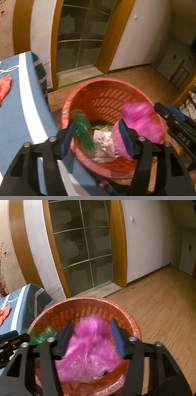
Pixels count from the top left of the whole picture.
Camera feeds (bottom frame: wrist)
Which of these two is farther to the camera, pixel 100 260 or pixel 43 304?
pixel 100 260

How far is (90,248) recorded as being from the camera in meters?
1.256

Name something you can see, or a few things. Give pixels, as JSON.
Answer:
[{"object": "pink bag", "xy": [90, 351]}]

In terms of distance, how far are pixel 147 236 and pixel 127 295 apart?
1287mm

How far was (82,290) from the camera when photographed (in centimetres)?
156.5

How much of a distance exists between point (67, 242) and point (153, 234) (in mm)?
1839

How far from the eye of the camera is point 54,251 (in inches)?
30.18

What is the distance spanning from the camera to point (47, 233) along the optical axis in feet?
2.066

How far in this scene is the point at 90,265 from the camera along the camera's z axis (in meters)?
1.401

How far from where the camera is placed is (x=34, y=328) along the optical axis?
209mm

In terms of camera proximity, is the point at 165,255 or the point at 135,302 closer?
the point at 135,302

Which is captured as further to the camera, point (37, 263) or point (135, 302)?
point (135, 302)

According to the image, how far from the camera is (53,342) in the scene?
0.218ft

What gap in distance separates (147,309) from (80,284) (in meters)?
1.098

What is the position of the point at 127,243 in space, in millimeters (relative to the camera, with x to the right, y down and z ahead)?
(467, -840, 1218)

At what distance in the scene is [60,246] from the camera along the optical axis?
102.0cm

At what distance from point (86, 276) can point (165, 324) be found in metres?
1.373

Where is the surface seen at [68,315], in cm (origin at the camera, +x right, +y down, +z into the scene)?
(-10.2, 6.2, 30.6)
